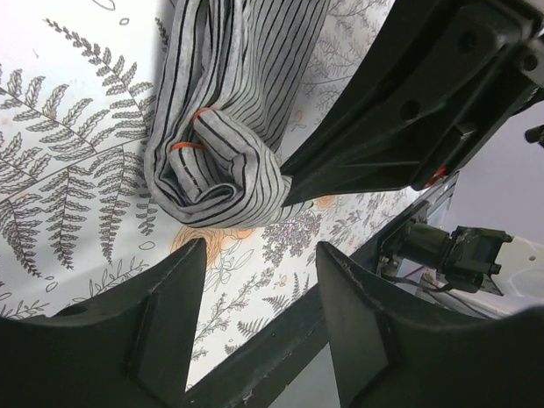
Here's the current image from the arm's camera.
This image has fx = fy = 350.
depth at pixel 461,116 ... 16.0 cm
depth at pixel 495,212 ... 72.5 cm
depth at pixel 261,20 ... 17.5 cm
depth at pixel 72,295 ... 15.2 cm
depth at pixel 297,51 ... 19.7 cm
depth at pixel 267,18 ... 17.7 cm
